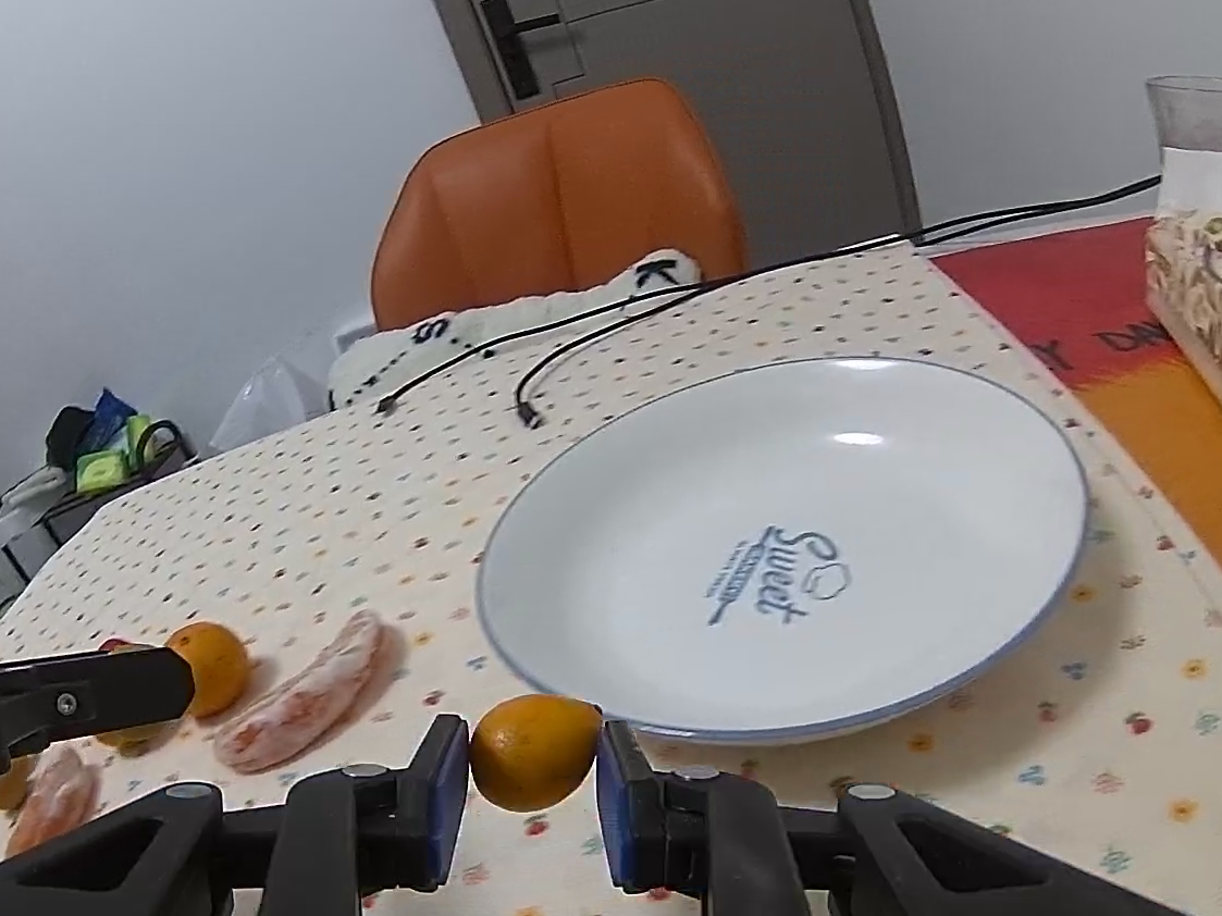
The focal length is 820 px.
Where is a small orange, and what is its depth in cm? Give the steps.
Position in the image: (534, 752)
Endpoints: (517, 813), (546, 694)
Span in the image = sqrt((546 - 517)**2 + (813 - 694)**2) = 122 px
Physical span ~ 2.1 cm
Depth = focal length * physical span / span in the image = 820 * 2.1 / 122 = 14.1 cm
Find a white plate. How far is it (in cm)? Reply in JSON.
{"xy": [1049, 608], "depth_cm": 17.5}
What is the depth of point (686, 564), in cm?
30.0
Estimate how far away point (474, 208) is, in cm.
93.3
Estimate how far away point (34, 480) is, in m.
1.864
